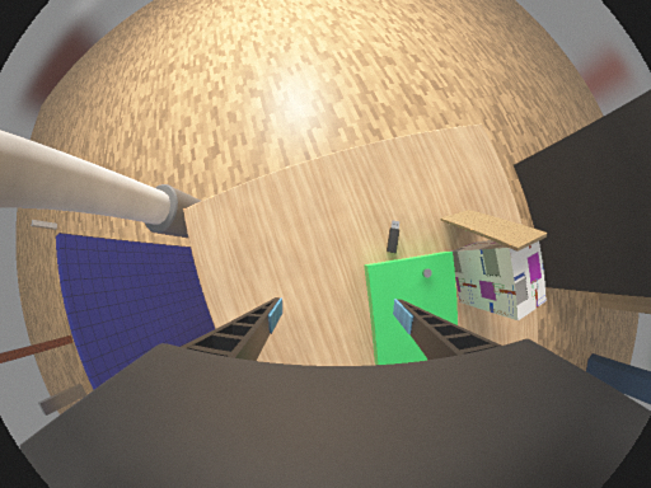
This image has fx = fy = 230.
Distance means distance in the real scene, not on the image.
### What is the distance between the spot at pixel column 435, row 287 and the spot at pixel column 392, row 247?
0.090 m

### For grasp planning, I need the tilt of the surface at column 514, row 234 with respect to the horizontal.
70°

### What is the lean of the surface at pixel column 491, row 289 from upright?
0°

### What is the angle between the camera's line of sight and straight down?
3°

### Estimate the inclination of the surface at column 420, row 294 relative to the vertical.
90°

